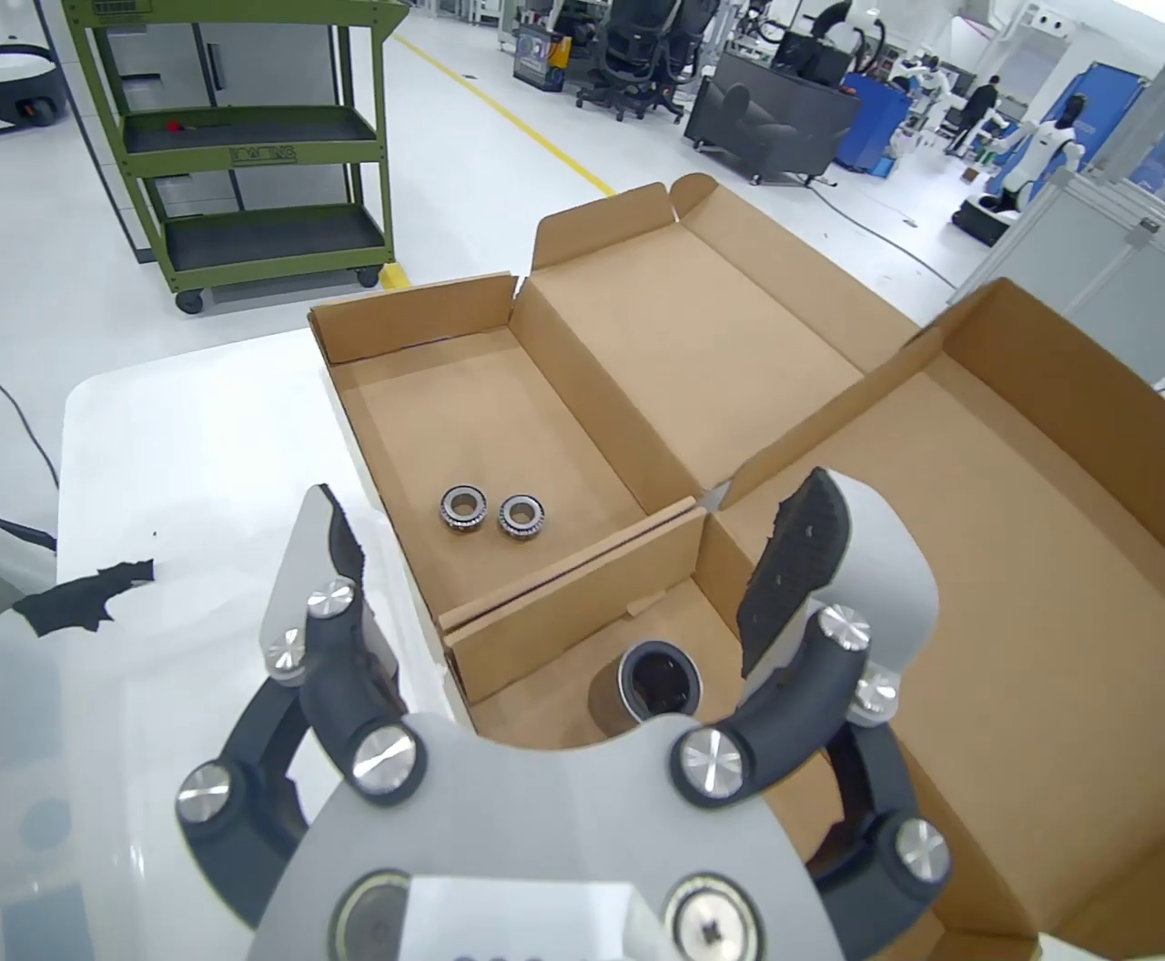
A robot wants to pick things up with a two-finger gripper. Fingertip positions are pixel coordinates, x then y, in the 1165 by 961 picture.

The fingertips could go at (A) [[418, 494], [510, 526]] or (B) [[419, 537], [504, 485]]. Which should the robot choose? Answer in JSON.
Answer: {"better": "B", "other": "blocked"}

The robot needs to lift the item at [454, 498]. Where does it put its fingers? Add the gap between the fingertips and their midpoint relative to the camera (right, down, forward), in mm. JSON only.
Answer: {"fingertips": [[449, 480], [481, 546]], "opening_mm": 68, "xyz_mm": [-86, 39, 359]}

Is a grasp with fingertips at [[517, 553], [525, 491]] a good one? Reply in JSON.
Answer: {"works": true}

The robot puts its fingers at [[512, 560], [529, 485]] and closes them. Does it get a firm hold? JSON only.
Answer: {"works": true}

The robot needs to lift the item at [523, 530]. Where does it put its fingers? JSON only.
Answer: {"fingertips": [[492, 488], [552, 554]]}

